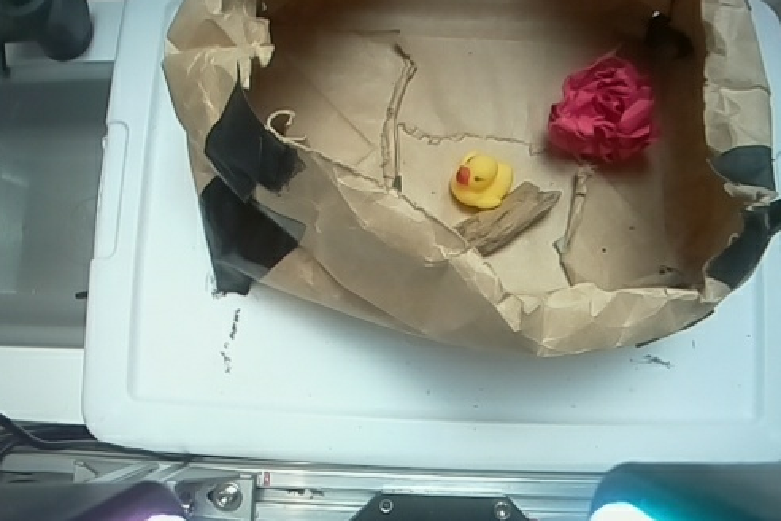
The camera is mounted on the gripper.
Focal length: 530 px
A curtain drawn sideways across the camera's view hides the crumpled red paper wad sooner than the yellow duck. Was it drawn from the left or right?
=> right
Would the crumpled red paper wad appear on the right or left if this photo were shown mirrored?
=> left
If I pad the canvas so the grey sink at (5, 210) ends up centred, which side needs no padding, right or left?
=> right
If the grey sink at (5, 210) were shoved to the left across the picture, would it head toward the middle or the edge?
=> the edge
